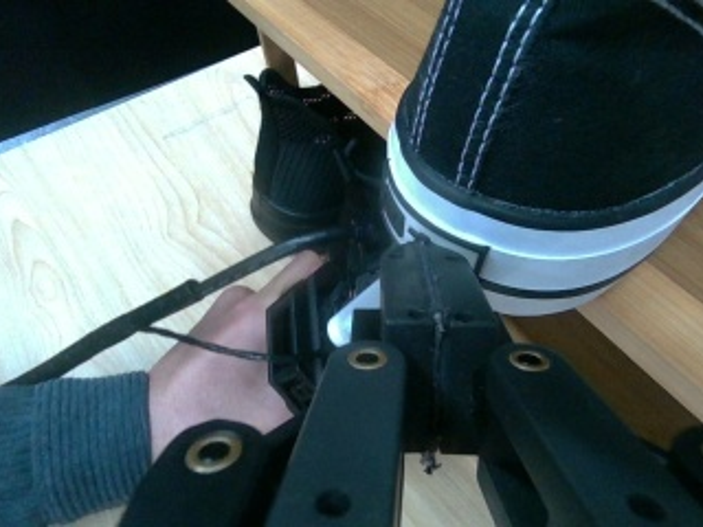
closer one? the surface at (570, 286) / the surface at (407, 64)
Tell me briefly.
the surface at (570, 286)
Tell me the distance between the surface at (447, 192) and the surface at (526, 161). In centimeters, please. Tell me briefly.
About 2.2 cm apart.
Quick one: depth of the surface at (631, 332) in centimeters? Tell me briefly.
About 11.1 cm from the camera.
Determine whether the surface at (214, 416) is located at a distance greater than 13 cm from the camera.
Yes.
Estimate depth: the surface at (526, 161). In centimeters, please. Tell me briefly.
Around 10.6 cm.
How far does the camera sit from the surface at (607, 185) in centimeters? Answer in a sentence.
Its depth is about 10.6 cm.
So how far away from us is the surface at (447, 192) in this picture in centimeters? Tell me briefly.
Approximately 12.2 cm.
